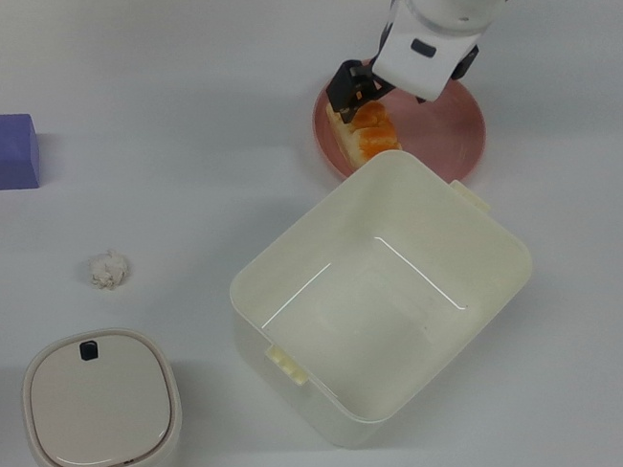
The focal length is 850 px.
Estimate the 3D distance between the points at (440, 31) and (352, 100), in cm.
17.0
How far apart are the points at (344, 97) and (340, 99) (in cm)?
0.7
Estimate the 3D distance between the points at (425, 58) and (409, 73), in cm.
1.9
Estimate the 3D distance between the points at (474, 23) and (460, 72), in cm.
18.3
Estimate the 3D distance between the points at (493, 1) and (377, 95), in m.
0.198
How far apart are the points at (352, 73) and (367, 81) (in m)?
0.048
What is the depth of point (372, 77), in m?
0.852
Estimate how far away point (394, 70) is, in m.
0.742
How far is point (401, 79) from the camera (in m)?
0.744
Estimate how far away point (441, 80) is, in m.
0.742
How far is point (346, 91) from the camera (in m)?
0.854
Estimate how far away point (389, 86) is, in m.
0.862
